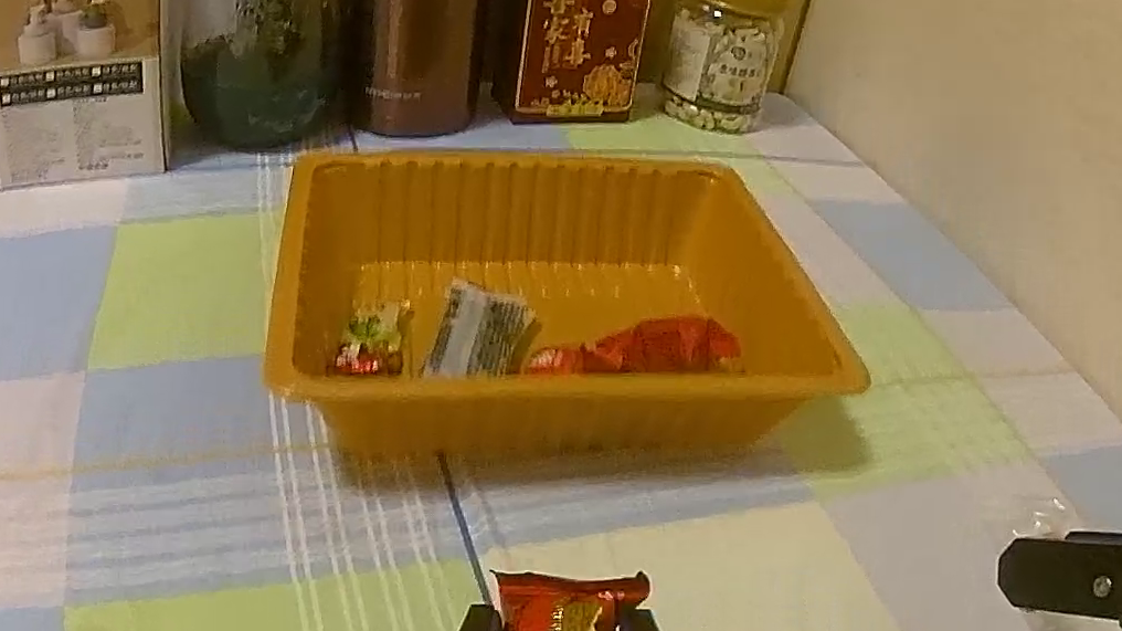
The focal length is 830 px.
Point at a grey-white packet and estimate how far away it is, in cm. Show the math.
Location: (477, 328)
Edges: (438, 326), (518, 348)
Size in the image = sqrt((518 - 438)^2 + (348 - 326)^2) = 83 px
True size: about 4.3 cm
Distance from the camera = focal length * true size / size in the image = 830 * 4.3 / 83 = 43.0 cm
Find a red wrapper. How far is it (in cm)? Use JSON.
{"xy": [654, 350], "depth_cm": 42.6}
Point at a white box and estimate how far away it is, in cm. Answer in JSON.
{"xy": [80, 46], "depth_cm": 44.0}
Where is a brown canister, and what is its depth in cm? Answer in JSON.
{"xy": [422, 8], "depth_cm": 54.9}
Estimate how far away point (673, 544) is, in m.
0.37
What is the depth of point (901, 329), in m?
0.53
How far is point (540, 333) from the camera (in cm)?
46.4
